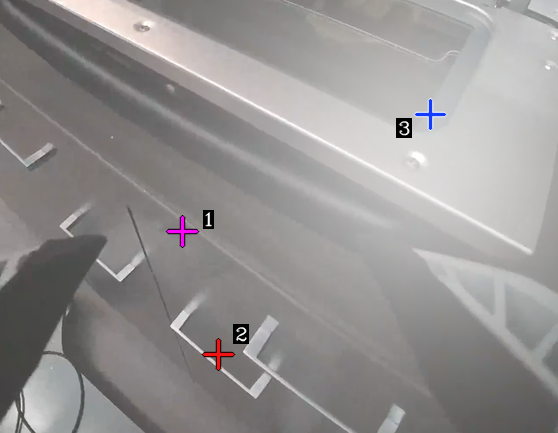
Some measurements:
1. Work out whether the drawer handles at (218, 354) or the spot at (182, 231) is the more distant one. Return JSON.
{"estimate": "drawer handles at (218, 354)"}
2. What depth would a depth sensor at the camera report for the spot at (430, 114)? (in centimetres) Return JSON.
{"estimate_cm": 19.3}
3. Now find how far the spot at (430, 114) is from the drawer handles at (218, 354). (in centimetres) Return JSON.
{"estimate_cm": 32.2}
